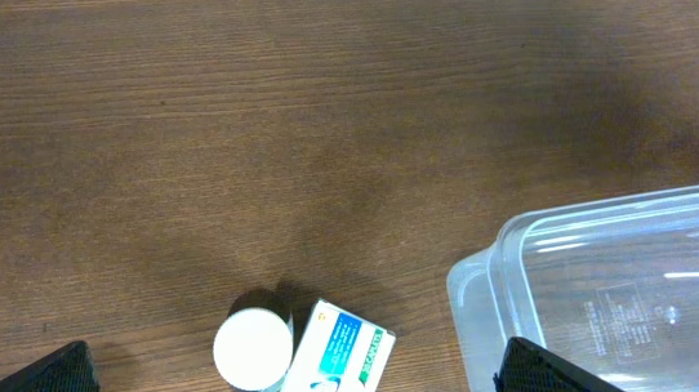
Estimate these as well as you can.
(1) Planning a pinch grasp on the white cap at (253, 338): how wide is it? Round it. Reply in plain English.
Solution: The true width of the white cap at (253, 338) is 3 centimeters.
